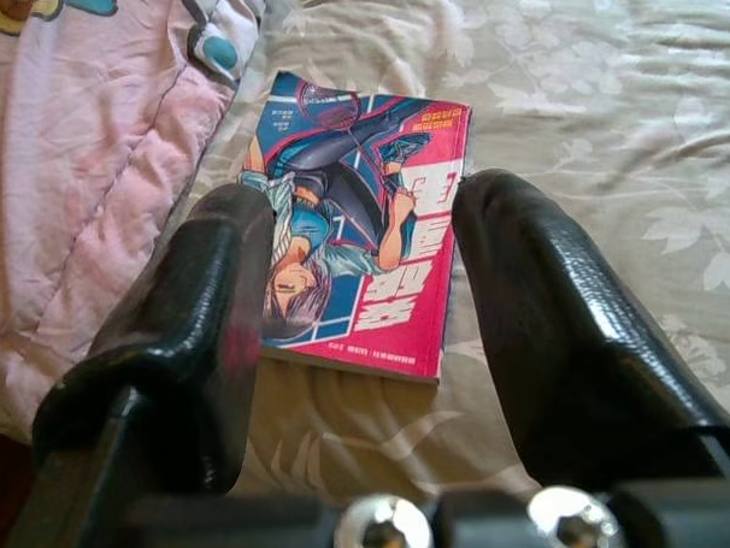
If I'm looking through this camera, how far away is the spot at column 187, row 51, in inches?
14.8
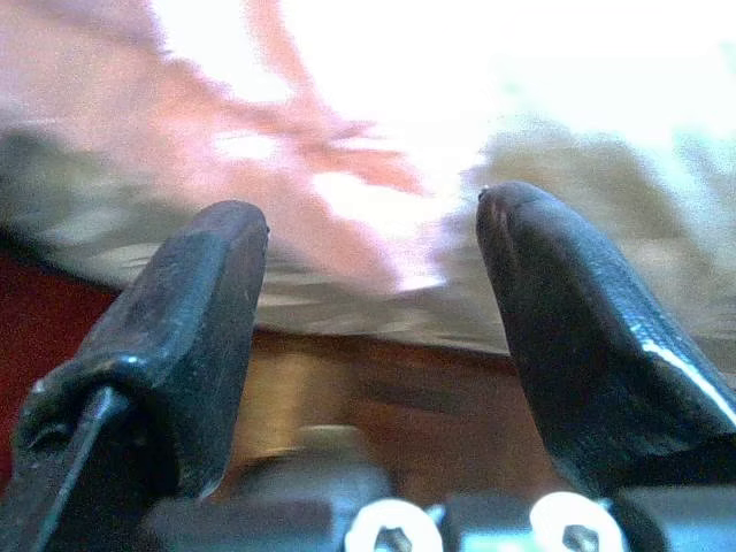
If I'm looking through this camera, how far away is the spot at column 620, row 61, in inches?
8.8
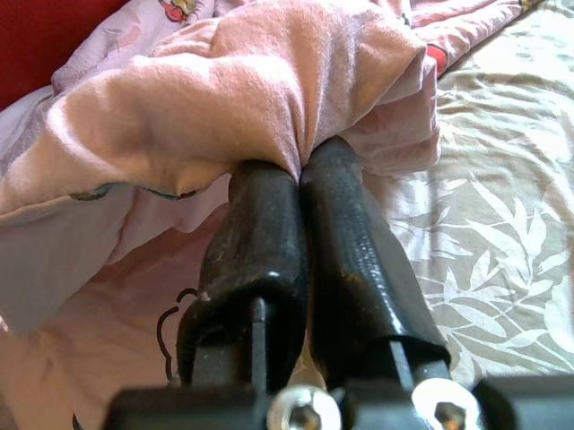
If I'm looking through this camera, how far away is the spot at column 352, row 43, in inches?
3.4
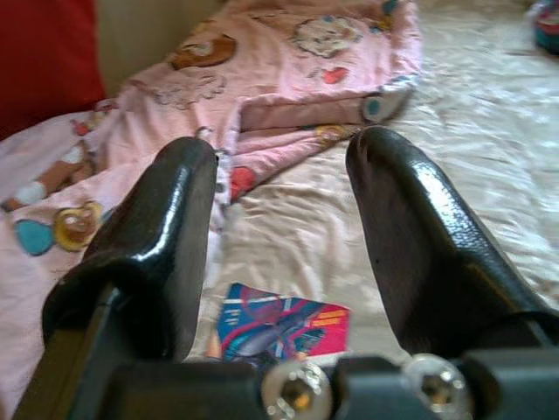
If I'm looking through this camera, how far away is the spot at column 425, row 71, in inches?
32.4
